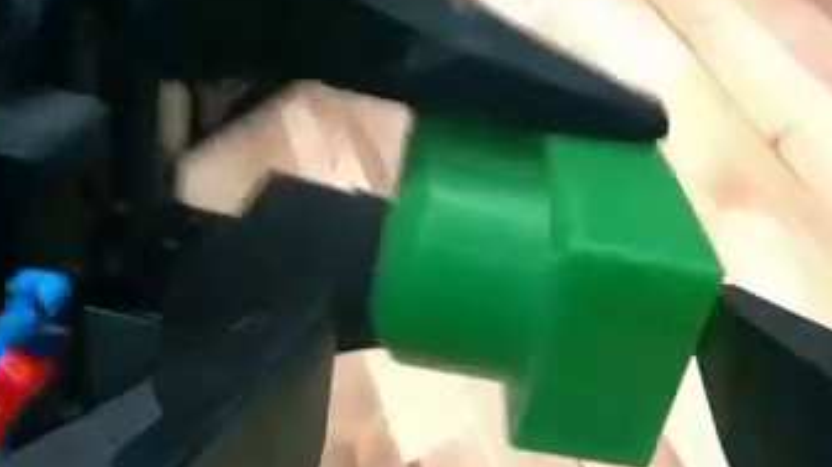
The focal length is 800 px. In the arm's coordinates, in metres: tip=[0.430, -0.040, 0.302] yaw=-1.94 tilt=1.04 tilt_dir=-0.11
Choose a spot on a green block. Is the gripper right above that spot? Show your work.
Green block: at (551, 292)
Spot straight below the gripper: (520, 315)
Gap right in the image ≈ 0.008 m
Gap up in the image ≈ -0.005 m (measured in the arm's xy plane; from this camera angle, the point appears above the landing spot)
Image right, in the arm's axes = (cos(yaw), sin(yaw)) = (cos(-1.94), sin(-1.94)) = (-0.361, -0.933)
Image up, in the arm's axes = (-sin(yaw), cos(yaw)) = (0.933, -0.361)
Move = gap right × image right + gap up × image up = 0.008 × (-0.361, -0.933) + (-0.005) × (0.933, -0.361) = (-0.008, -0.006) m
Goal = tip + move = (0.430, -0.040) + (-0.008, -0.006) = (0.422, -0.046) m
Length of the move = √((-0.008)² + (-0.006)²) = 0.010 m
Lined up (within 0.02 m)? 0.010 < 0.02, so yes
